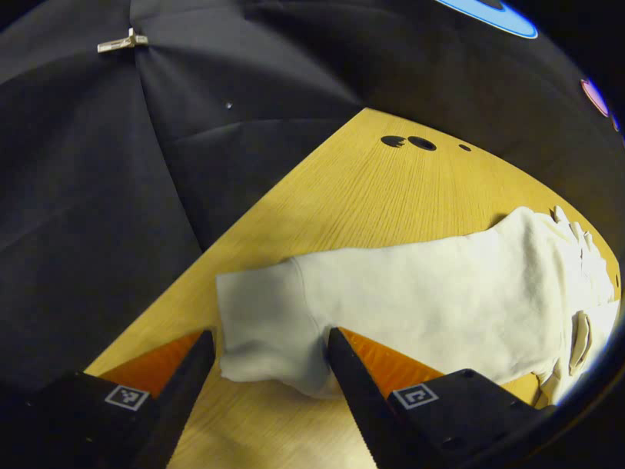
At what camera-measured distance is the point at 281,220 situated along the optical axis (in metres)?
0.223

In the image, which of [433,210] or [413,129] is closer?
[433,210]

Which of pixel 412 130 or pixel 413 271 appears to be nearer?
pixel 413 271

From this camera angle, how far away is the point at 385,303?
0.169m

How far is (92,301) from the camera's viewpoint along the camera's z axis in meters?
0.338

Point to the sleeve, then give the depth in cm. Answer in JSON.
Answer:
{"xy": [270, 320], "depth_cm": 14.7}

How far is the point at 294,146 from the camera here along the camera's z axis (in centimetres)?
49.9

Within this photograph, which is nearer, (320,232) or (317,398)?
(317,398)

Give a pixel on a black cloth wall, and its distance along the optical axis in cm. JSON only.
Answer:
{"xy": [71, 204], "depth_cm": 26.3}

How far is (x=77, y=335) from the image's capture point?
31.0cm

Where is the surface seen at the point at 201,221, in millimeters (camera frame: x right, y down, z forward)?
(-235, -31, 487)

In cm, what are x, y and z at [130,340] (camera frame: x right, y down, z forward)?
(-12.0, 8.5, 11.9)

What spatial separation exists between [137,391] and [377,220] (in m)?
0.235

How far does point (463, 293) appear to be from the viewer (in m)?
0.180

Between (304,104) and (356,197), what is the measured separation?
1.070ft

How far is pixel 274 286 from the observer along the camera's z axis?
0.165 m

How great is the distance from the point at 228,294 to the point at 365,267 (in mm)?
105

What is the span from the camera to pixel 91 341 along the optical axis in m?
0.342

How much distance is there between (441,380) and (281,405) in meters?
0.092
